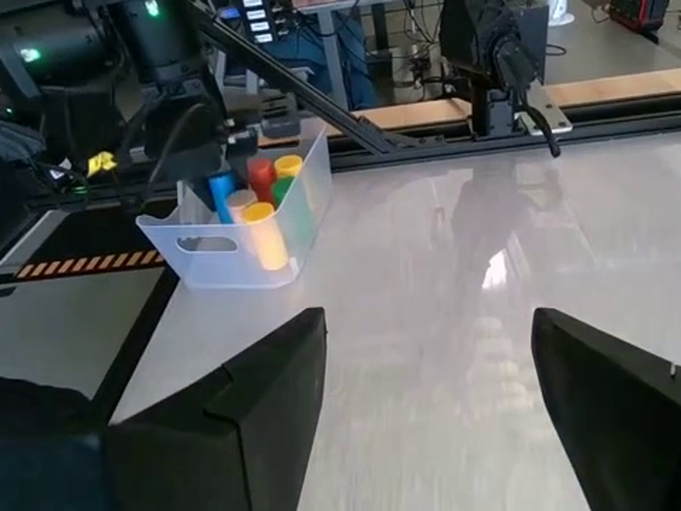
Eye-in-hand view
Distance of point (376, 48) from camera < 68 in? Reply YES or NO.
NO.
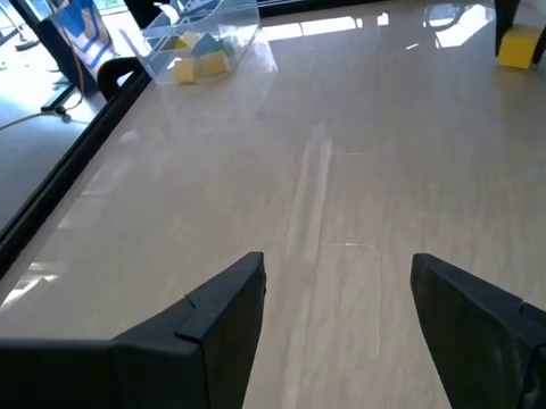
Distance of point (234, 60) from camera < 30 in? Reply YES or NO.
YES.
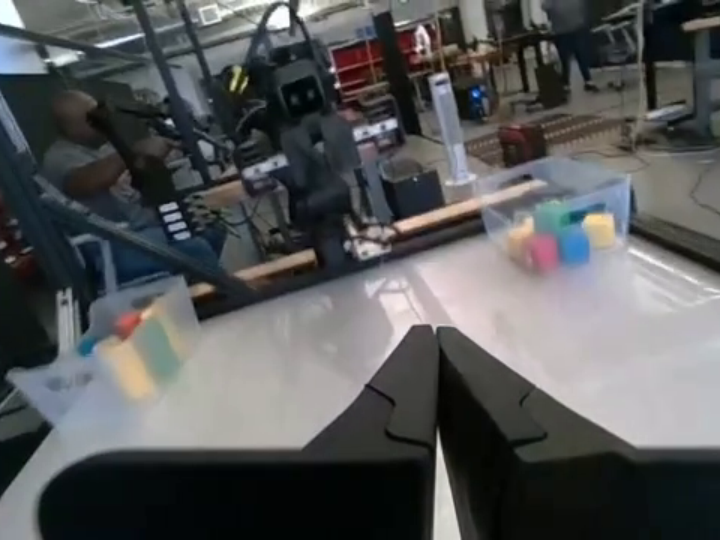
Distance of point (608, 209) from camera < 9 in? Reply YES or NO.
NO.
